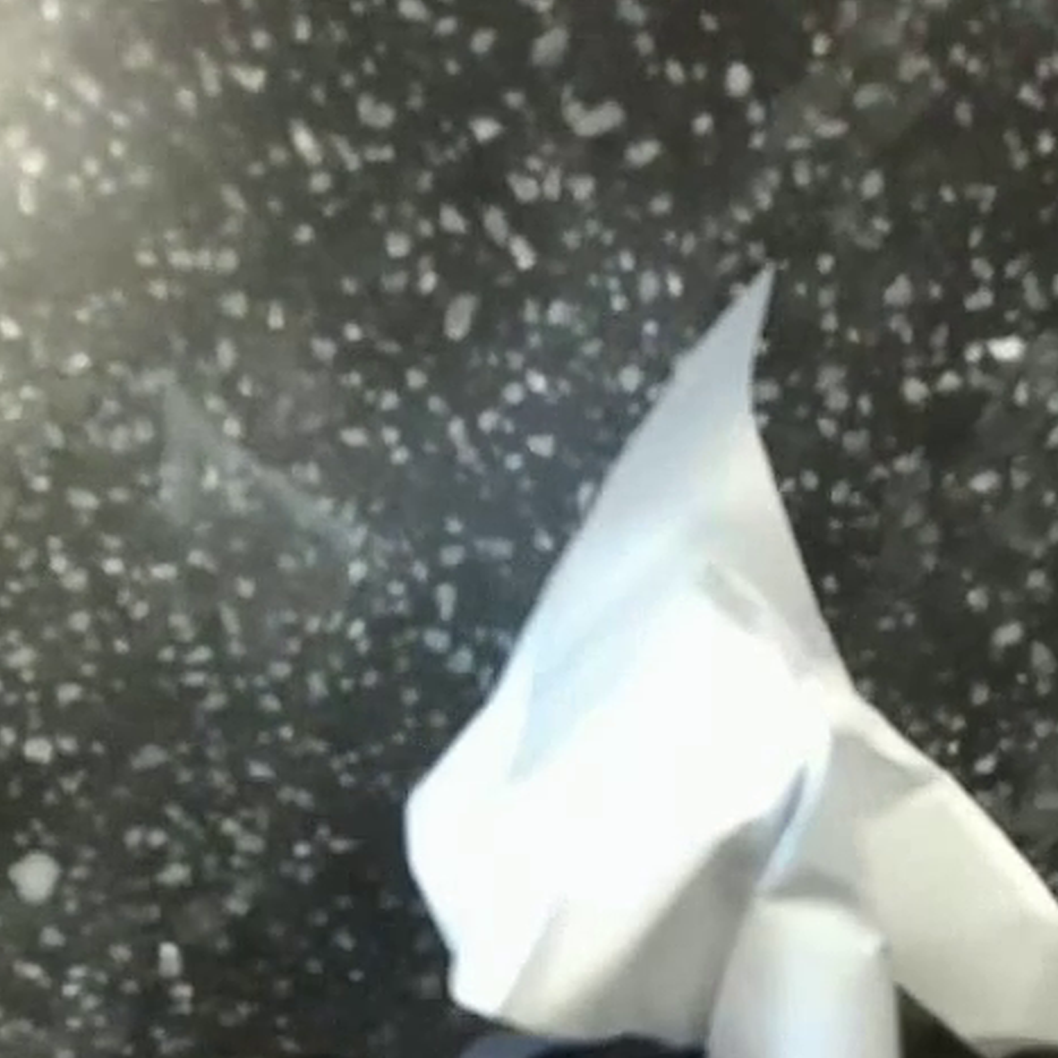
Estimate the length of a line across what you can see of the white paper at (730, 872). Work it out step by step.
Actual span ≈ 4.8 cm
Endpoints: (461, 1000), (944, 771)
Span in pixels = sqrt((944 - 461)^2 + (1000 - 771)^2) = 535 px
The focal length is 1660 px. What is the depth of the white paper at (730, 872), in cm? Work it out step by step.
Distance from the camera = focal length * actual span / span in pixels = 1660 * 4.8 / 535 = 14.9 cm
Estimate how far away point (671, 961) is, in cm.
14.4
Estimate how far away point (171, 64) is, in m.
0.131
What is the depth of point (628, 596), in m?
0.148
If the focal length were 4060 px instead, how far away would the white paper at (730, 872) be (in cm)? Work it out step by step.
Distance from the camera = focal length * actual span / span in pixels = 4060 * 4.8 / 535 = 36.4 cm
